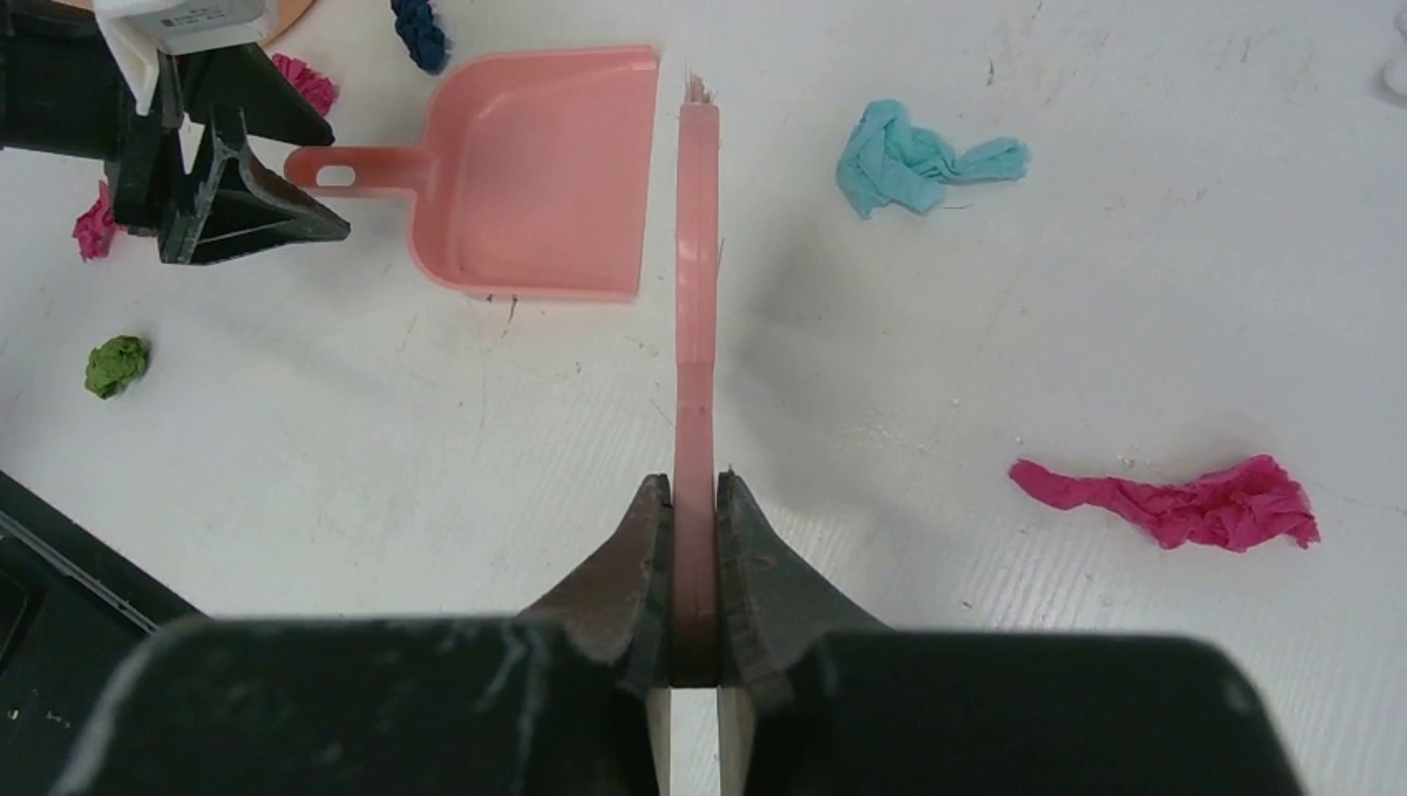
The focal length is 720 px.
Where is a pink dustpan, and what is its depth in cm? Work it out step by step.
Pixel: (520, 178)
Endpoints: (287, 161), (647, 173)
Size in pixels = √((647 − 287)² + (173 − 161)²) = 360 px
Physical size ≈ 20.5 cm
Distance = focal length × physical size / size in pixels = 720 × 20.5 / 360 = 41.0 cm
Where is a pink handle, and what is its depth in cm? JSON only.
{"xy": [389, 166], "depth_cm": 40.1}
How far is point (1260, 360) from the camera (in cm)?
27.8
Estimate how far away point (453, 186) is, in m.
0.415
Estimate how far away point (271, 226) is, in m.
0.350
